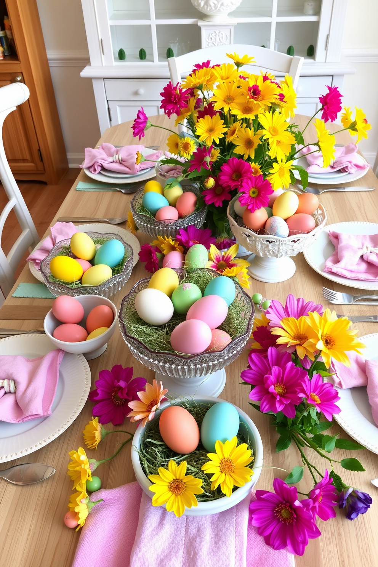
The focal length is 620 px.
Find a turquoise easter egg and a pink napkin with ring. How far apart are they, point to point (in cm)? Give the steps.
Turquoise easter egg: at (219, 425), depth ≈ 82.3 cm
Pink napkin with ring: at (118, 159), depth ≈ 162.2 cm
Difference across the image ≈ 56.4 cm
Depth difference = 162.2 - 82.3 = 79.9 cm
Distance = √(difference across the image² + depth difference²) = √(56.4² + 79.9²) = 97.8 cm
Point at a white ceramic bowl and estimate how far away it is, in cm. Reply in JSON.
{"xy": [220, 501], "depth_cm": 77.5}
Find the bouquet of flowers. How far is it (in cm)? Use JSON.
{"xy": [302, 417], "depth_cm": 87.9}
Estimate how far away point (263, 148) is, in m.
1.12
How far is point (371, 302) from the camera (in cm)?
115.9
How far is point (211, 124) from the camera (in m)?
1.13
